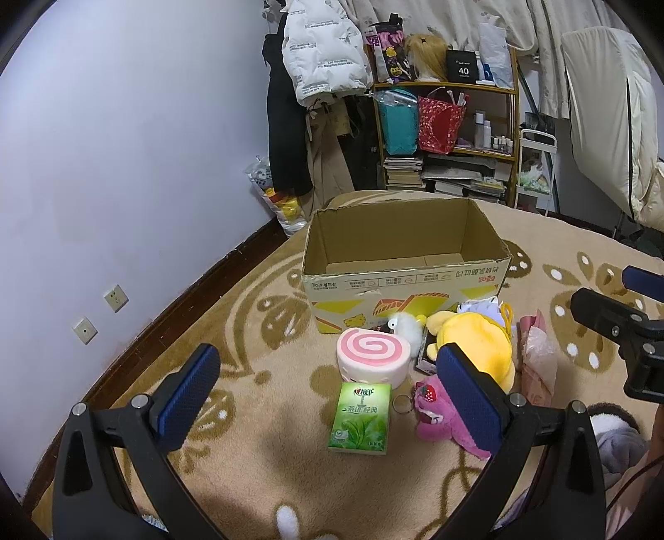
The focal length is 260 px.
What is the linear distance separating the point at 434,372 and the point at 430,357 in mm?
31

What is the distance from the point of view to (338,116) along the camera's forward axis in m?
1.064

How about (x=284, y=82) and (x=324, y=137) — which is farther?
(x=324, y=137)

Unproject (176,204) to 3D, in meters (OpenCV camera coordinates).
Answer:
(-0.648, -0.284, 0.927)

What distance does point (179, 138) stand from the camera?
2.753 feet

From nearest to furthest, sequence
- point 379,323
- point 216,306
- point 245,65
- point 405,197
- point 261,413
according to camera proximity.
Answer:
point 261,413
point 379,323
point 216,306
point 405,197
point 245,65

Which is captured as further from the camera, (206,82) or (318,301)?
(206,82)

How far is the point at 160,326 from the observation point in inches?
37.64

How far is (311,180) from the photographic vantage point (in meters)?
1.204

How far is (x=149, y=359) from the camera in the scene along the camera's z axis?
87.7 centimetres

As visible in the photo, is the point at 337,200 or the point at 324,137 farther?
the point at 324,137

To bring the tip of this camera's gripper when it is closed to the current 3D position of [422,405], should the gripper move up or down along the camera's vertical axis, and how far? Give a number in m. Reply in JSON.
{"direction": "down", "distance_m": 0.096}

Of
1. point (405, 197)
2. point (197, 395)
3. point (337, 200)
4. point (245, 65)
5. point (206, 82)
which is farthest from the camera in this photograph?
point (245, 65)

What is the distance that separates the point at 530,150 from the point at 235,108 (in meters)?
1.478

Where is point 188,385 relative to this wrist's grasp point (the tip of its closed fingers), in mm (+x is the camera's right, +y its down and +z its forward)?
(-50, 6, -56)

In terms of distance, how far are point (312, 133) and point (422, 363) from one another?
3.606 ft

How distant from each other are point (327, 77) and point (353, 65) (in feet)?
0.412

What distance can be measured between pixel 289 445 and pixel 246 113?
1.339 meters

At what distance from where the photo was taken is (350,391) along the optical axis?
0.787 feet

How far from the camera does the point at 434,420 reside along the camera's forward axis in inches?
7.99

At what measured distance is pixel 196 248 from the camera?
3.529ft

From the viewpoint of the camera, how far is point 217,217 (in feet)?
3.692

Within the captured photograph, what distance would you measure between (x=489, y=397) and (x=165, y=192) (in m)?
1.145

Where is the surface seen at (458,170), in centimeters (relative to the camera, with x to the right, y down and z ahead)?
(64.1, -49.8, 107.6)

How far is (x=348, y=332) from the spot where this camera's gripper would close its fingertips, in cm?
15.3

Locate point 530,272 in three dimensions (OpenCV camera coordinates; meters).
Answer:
(0.349, 0.002, 0.343)

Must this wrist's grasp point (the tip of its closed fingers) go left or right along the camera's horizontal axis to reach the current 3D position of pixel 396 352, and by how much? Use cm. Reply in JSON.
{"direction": "right", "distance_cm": 6.9}
